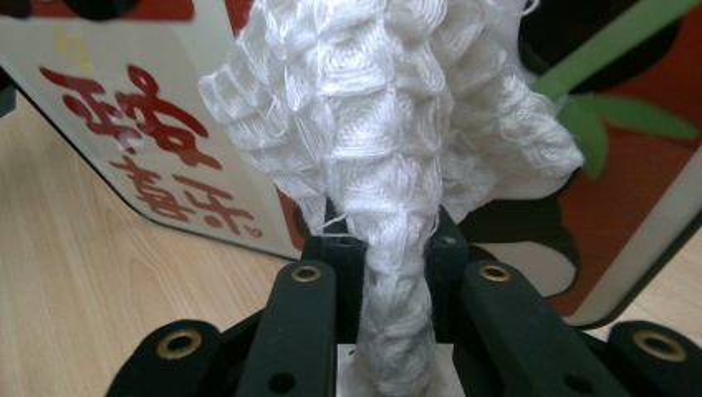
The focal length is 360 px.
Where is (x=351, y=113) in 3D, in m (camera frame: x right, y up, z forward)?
(0.000, 0.017, 0.070)

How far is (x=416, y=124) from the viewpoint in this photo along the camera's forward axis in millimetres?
72

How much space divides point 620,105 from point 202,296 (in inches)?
9.42

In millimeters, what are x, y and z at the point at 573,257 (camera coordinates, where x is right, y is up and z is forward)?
(87, -23, 139)

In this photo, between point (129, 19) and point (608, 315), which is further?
point (608, 315)

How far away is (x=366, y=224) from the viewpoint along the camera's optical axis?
7.6 cm

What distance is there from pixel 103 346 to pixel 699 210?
0.320m

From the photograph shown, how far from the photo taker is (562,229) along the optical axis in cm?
12.9

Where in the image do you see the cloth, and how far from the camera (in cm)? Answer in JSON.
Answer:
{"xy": [398, 149], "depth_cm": 7.1}

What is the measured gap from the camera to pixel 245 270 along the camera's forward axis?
0.237 meters

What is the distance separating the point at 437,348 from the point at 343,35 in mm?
70

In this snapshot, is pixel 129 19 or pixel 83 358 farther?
pixel 83 358

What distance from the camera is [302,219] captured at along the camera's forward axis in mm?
187

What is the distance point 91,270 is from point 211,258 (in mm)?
106

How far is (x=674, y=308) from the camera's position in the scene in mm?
166

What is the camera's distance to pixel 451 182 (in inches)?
3.80

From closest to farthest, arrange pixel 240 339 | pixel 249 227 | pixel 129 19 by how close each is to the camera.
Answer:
pixel 240 339 → pixel 129 19 → pixel 249 227

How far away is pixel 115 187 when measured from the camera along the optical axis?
0.804ft
